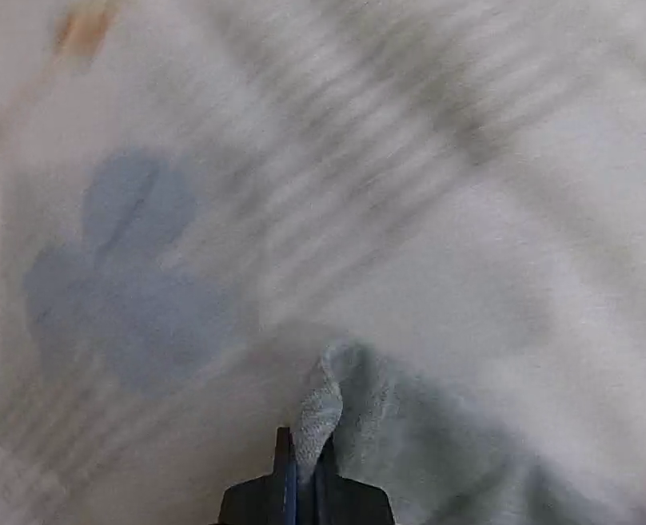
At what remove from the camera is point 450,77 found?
0.138m

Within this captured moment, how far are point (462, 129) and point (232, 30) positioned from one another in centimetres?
8.2

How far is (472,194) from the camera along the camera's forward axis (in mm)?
133

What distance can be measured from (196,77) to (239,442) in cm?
11.6

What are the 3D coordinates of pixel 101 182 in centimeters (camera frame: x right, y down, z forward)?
(-7.4, -2.9, 15.3)

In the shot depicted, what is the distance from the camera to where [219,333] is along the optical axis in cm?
14.0

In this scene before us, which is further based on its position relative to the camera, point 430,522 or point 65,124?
point 65,124

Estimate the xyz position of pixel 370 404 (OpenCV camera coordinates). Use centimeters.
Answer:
(1.3, 3.8, 12.8)

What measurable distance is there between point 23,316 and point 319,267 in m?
0.107

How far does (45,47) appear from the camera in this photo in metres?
0.166

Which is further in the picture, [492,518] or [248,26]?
[248,26]

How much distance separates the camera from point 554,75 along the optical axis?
13.3 centimetres

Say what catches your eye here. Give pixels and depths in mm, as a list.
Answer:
- pale grey sweatshirt (466,464): 123 mm

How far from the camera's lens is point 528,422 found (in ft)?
0.404

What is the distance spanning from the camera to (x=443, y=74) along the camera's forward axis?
138 mm

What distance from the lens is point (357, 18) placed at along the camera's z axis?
145mm

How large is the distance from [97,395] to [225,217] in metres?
0.070
